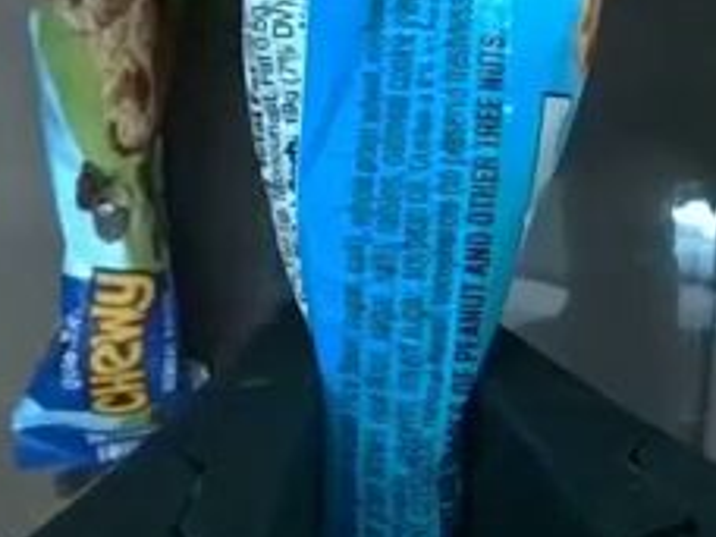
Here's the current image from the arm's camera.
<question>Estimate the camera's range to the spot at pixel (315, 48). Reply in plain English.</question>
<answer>The camera is separated from the spot at pixel (315, 48) by 3.2 in.</answer>
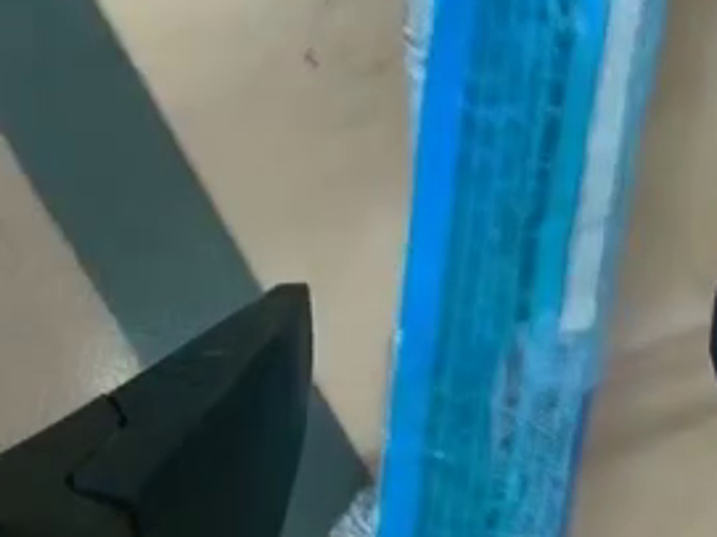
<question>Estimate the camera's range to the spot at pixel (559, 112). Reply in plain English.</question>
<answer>The camera is separated from the spot at pixel (559, 112) by 4.0 in.</answer>
